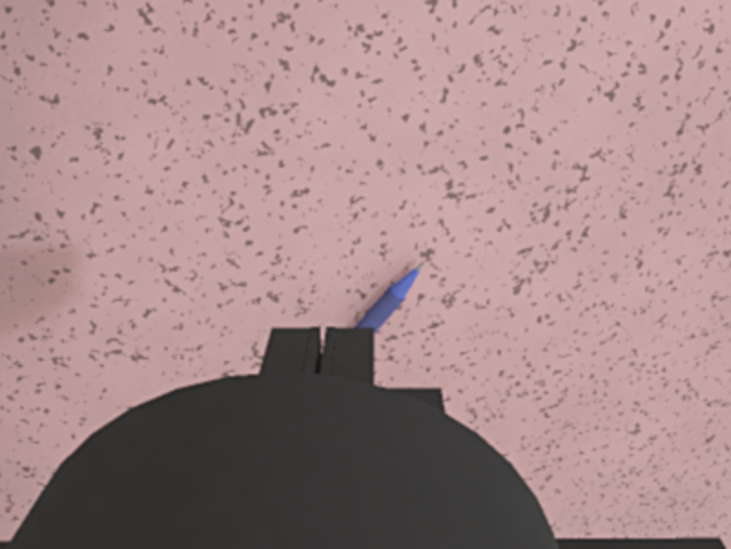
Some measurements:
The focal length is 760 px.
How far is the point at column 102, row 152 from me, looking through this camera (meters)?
0.239 m
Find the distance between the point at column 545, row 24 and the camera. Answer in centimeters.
24.1 cm
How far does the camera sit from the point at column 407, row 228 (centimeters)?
27.9 cm
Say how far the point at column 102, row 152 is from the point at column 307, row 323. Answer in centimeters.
10.1 cm
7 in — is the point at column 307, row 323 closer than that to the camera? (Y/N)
N
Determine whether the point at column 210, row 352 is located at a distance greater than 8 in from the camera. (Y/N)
Y
